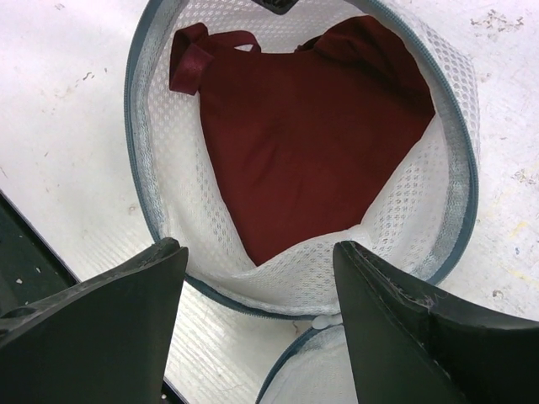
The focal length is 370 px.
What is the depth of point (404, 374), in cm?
7.7
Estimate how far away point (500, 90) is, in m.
0.26
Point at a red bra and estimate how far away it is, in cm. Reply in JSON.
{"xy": [318, 113], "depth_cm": 20.3}
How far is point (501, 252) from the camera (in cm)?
23.0
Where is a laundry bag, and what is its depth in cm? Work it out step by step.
Pixel: (415, 227)
Endpoints: (130, 159), (476, 159)
Apparent size = 476 − 130 = 346 px
Actual size ≈ 14.4 cm
Distance from the camera = focal length × actual size ÷ apparent size = 370 × 14.4 ÷ 346 = 15.4 cm
